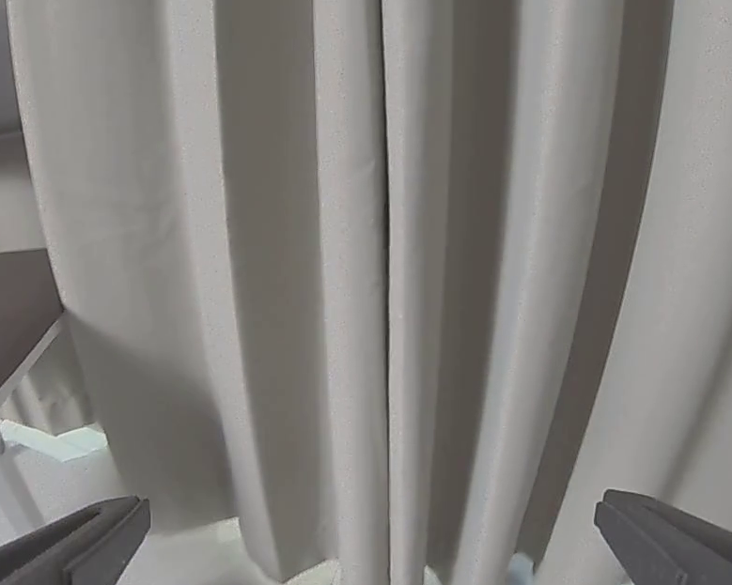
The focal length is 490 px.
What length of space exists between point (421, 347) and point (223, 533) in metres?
0.558

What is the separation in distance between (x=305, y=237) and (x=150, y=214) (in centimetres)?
18.1

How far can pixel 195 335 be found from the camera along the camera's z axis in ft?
1.832

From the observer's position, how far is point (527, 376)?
364 millimetres

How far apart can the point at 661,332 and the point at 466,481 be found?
0.225m

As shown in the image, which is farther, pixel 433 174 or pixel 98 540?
pixel 433 174

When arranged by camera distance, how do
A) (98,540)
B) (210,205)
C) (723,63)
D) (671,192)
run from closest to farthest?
(98,540), (723,63), (671,192), (210,205)

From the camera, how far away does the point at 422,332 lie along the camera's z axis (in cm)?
35.5

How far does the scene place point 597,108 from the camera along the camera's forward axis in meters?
0.279

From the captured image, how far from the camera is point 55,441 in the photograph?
83.2cm

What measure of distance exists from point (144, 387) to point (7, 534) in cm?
44.4

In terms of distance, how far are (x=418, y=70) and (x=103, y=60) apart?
32.1 cm

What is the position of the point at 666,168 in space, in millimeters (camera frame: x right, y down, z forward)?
(221, -89, 317)

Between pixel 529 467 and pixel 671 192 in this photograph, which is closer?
pixel 671 192

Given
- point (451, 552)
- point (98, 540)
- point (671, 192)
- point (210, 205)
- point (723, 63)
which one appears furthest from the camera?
point (451, 552)

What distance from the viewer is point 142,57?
41.4cm

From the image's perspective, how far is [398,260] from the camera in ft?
1.086

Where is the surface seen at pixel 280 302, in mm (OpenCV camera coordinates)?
(-79, 10, 446)

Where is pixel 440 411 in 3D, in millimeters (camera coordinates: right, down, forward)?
(66, 107, 431)

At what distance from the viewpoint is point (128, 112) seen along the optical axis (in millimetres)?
430

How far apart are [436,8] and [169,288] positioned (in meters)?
0.405

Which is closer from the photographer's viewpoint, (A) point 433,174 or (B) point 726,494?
(A) point 433,174

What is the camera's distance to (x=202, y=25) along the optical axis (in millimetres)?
323
